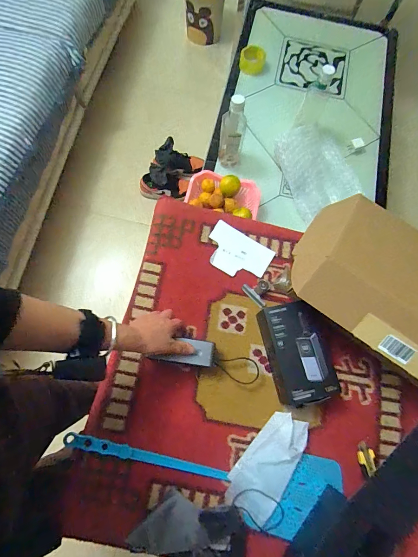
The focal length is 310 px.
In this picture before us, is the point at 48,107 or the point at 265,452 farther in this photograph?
the point at 48,107

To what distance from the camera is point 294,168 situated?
3.446 feet

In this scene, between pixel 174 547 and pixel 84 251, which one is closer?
pixel 174 547

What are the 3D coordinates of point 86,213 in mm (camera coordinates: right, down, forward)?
(-589, -312, 1473)

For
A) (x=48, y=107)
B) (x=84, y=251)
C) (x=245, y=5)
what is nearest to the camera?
(x=48, y=107)

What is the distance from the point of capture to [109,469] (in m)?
0.57

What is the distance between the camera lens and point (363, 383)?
639 mm

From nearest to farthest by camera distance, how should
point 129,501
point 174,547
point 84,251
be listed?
1. point 174,547
2. point 129,501
3. point 84,251

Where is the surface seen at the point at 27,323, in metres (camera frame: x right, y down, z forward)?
(-0.234, 0.058, 0.394)

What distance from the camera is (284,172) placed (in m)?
1.06

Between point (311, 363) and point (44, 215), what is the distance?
140.1 cm

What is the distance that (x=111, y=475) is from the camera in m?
0.56

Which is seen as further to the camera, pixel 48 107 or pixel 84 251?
pixel 84 251

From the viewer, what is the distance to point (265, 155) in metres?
1.06

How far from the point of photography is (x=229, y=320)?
2.163 feet

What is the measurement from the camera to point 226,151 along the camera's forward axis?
3.449 feet

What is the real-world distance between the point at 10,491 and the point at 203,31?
2280 mm

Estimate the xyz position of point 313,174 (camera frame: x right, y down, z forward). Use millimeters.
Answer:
(357, -355, 1047)

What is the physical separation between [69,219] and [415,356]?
1.46 metres

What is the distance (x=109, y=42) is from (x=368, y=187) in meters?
1.60

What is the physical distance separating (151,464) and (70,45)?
5.237 ft

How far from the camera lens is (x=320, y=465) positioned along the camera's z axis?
0.58 m

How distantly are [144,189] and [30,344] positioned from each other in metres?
1.22
